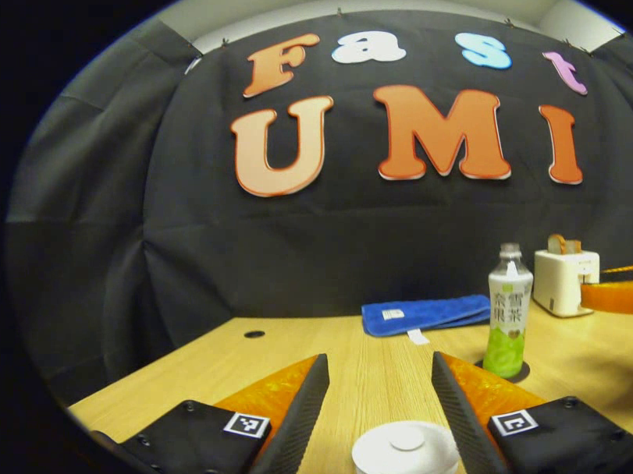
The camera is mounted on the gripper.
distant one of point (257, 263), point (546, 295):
point (257, 263)
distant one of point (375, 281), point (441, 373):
point (375, 281)
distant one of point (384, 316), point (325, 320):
point (325, 320)
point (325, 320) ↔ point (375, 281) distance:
19.3 cm
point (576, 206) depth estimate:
43.5 cm
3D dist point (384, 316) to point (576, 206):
70.8 cm
